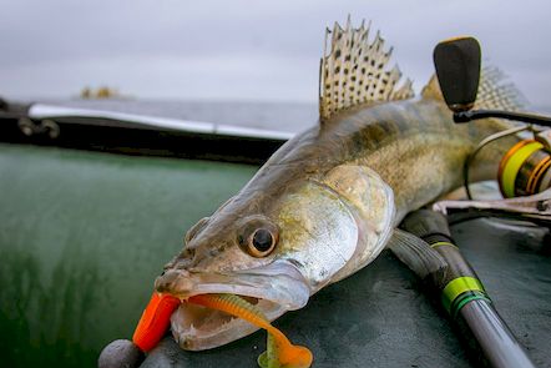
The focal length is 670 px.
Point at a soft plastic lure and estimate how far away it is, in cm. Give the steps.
Location: (236, 307)
Opposite edges: (145, 308), (312, 356)
Size in pixels = √((312 - 145)² + (356 - 308)²) = 174 px
Actual size ≈ 7.4 cm
Distance from the camera = focal length · actual size / size in pixels = 670 · 7.4 / 174 = 28.5 cm
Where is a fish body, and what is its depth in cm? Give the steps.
Location: (321, 200)
Opposite edges: (173, 329), (440, 95)
Size in pixels = √((440 - 173)² + (329 - 95)²) = 355 px
Actual size ≈ 18.3 cm
Distance from the camera = focal length · actual size / size in pixels = 670 · 18.3 / 355 = 34.5 cm
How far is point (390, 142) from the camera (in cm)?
42.8
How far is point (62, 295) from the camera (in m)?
0.452
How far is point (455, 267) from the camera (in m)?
0.332
